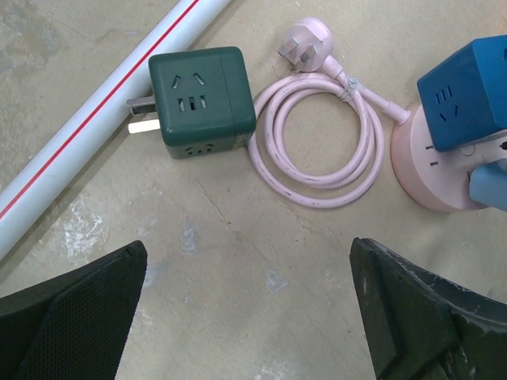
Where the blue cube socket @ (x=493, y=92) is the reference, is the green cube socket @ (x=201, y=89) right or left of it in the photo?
Left.

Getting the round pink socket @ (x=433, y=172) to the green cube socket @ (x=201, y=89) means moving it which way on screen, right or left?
Left.

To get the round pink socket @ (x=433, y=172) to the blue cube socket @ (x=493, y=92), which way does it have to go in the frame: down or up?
Up.

